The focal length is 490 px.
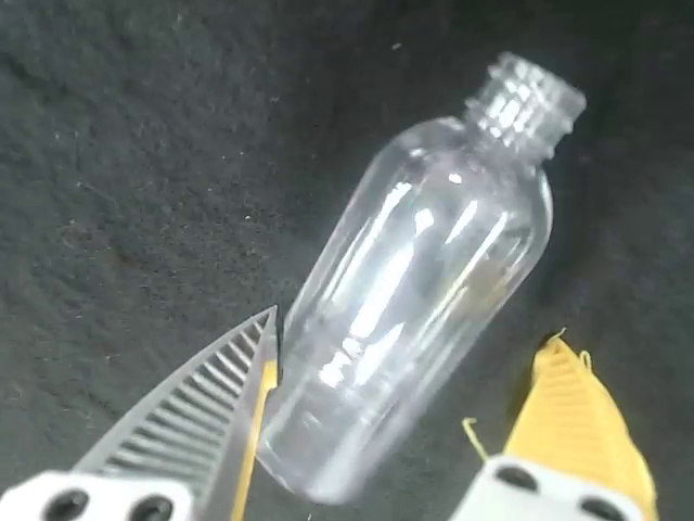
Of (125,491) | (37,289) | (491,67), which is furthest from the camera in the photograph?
(37,289)

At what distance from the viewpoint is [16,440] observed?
8.88 inches

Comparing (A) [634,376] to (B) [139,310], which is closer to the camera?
(A) [634,376]

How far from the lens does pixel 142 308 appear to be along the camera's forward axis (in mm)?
177

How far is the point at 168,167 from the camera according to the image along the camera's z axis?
0.153m

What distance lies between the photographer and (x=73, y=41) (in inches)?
5.76

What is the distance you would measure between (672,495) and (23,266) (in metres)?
0.233

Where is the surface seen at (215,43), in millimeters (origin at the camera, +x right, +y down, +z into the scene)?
(-33, -58, 136)

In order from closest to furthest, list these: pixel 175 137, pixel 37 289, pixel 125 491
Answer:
pixel 125 491 → pixel 175 137 → pixel 37 289

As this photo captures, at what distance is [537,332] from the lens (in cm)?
14.3

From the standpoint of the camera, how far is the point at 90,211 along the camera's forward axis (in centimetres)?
16.7

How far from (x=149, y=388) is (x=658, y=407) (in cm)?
17.2

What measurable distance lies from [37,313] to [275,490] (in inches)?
4.52

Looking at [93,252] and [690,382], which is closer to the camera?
[690,382]

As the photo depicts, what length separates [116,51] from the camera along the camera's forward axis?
0.472 ft

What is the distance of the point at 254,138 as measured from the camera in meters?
0.143

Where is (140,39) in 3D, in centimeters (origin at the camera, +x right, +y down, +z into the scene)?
(-5.5, -6.1, 14.1)

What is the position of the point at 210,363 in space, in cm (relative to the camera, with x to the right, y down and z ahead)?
(-2.7, 2.3, 10.8)

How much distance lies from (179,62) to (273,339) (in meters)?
0.083

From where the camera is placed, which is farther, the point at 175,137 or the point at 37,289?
the point at 37,289

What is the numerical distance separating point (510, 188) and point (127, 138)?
0.372ft

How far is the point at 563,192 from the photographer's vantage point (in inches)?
5.02

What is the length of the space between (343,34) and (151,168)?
0.237ft
